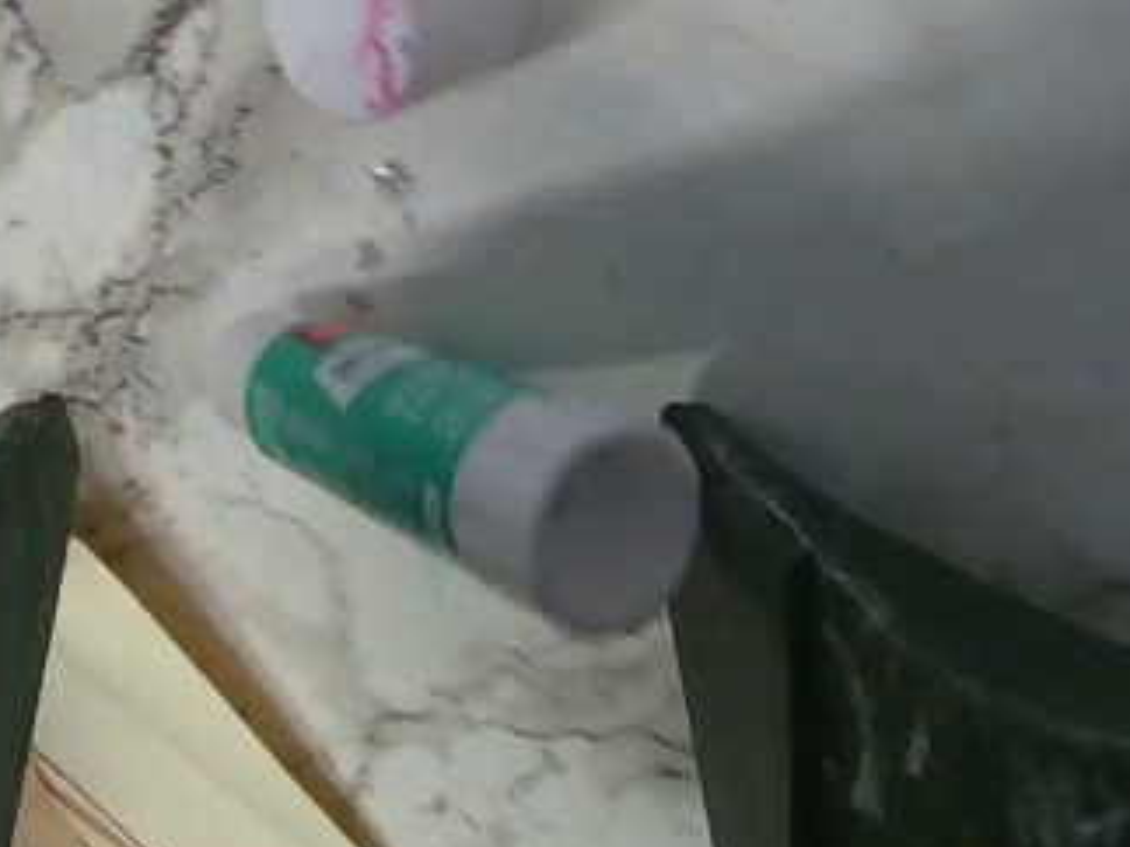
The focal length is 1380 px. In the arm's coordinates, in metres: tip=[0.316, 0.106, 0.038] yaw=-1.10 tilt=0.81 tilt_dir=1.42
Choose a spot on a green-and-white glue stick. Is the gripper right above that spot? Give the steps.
Green-and-white glue stick: pixel (554, 495)
Spot straight below the gripper: (359, 438)
Gap right in the picture ≈ 0.031 m
Gap up in the picture ≈ 0.010 m, after correcting for the viewing angle (in raw pixels, the point is below the landing spot)
Picture right, in the arm's axes = (cos(yaw), sin(yaw)) = (cos(-1.10), sin(-1.10)) = (0.454, -0.891)
Picture up, in the arm's axes = (-sin(yaw), cos(yaw)) = (0.891, 0.454)
Move = gap right · picture right + gap up · picture up = 0.031 · (0.454, -0.891) + 0.010 · (0.891, 0.454) = (0.023, -0.023) m
Target = tip + move = (0.316, 0.106) + (0.023, -0.023) = (0.339, 0.083) m
Distance to move = √(0.023² + (-0.023)²) = 0.033 m
Lined up (within 0.02 m)? 0.033 ≥ 0.02, so no
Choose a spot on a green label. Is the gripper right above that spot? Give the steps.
Green label: pixel (369, 414)
Spot straight below the gripper: (359, 438)
Gap right in the picture ≈ 0.003 m
Gap up in the picture ≈ 0.004 m
Picture right, in the arm's axes = (cos(yaw), sin(yaw)) = (cos(-1.10), sin(-1.10)) = (0.454, -0.891)
Picture up, in the arm's axes = (-sin(yaw), cos(yaw)) = (0.891, 0.454)
Move = gap right · picture right + gap up · picture up = 0.003 · (0.454, -0.891) + 0.004 · (0.891, 0.454) = (0.005, -0.001) m
Target = tip + move = (0.316, 0.106) + (0.005, -0.001) = (0.321, 0.105) m
Distance to move = √(0.005² + (-0.001)²) = 0.005 m
Lined up (within 0.02 m)? 0.005 < 0.02, so yes
